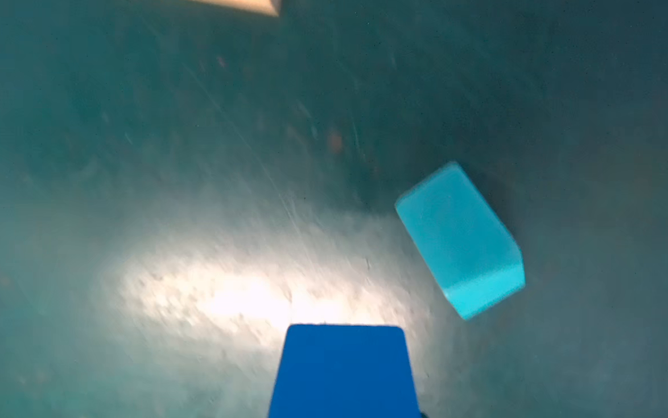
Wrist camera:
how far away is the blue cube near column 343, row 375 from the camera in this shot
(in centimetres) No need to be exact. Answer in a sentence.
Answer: Its depth is about 8 cm.
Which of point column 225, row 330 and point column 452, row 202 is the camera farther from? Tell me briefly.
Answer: Point column 225, row 330, I'd say.
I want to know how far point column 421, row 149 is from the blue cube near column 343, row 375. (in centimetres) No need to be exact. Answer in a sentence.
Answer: The distance is about 10 cm.
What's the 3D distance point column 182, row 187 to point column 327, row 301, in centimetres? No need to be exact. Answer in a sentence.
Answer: I'd say 8 cm.
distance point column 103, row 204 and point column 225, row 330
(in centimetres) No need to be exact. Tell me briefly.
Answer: Looks like 8 cm.
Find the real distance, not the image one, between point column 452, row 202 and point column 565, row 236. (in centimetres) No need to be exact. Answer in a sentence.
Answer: I'd say 5 cm.
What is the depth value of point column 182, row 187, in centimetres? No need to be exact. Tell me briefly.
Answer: Roughly 16 cm from the viewpoint.
